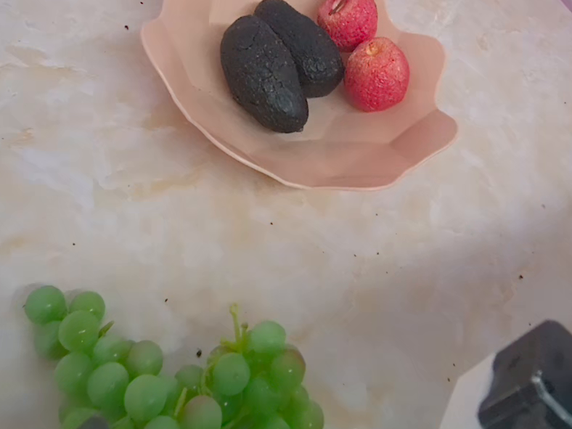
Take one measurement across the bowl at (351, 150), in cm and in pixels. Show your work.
True size ~ 23.8 cm
Edge pixels: (161, 10), (457, 131)
Size in pixels = sqrt((457 - 161)**2 + (131 - 10)**2) = 320 px
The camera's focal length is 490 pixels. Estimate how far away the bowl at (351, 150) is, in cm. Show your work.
Depth = focal length * true size / size in pixels = 490 * 23.8 / 320 = 36.4 cm
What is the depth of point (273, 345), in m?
0.26
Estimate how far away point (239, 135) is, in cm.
36.2
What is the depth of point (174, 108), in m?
0.38
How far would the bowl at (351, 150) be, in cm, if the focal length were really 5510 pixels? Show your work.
Depth = focal length * true size / size in pixels = 5510 * 23.8 / 320 = 409.8 cm
